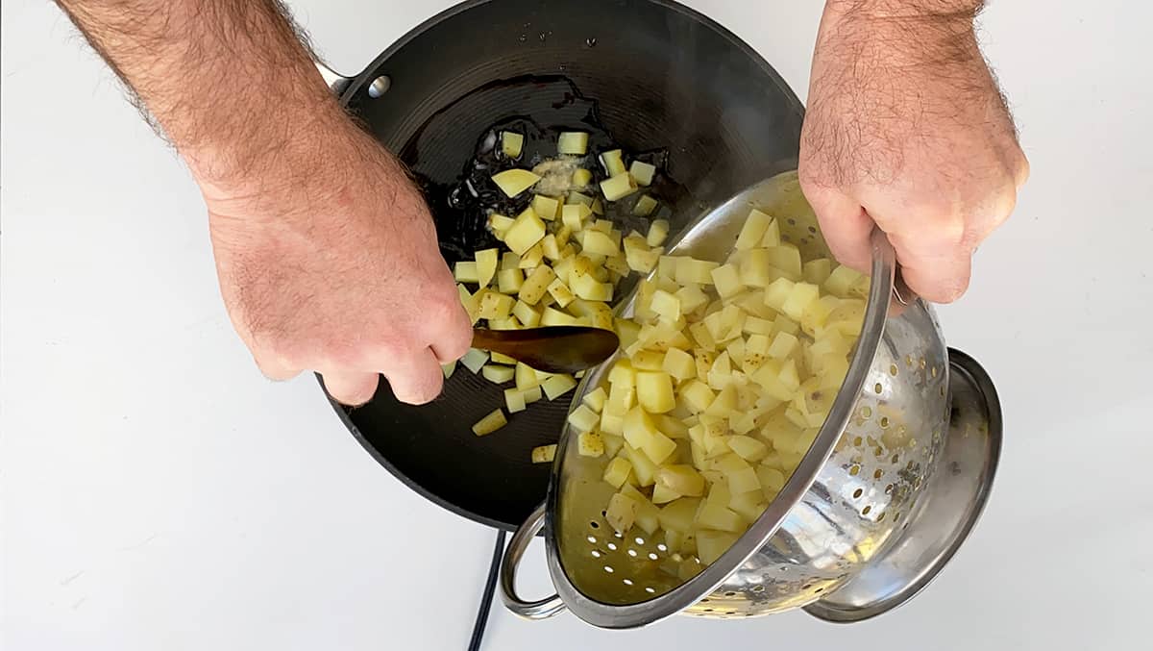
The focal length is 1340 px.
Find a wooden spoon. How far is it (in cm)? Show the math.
Location: (551, 346)
Opposite edges: (473, 341), (616, 349)
Apparent span = sqrt((616 - 473)^2 + (349 - 341)^2) = 143 px
Actual span ≈ 9.3 cm
Distance = focal length * actual span / apparent span = 1340 * 9.3 / 143 = 87.1 cm
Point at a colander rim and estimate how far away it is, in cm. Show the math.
Location: (786, 493)
Opposite edges: (596, 624), (894, 254)
Apparent span = sqrt((894 - 596)^2 + (624 - 254)^2) = 475 px
Actual span ≈ 22.8 cm
Distance = focal length * actual span / apparent span = 1340 * 22.8 / 475 = 64.3 cm
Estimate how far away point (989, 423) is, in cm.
84.8
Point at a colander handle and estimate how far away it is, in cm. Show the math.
Location: (511, 572)
Opposite edges: (528, 516), (529, 618)
Apparent span = sqrt((529 - 528)^2 + (618 - 516)^2) = 102 px
Actual span ≈ 6.2 cm
Distance = focal length * actual span / apparent span = 1340 * 6.2 / 102 = 81.5 cm
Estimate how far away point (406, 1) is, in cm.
102.3
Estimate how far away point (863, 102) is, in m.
0.730
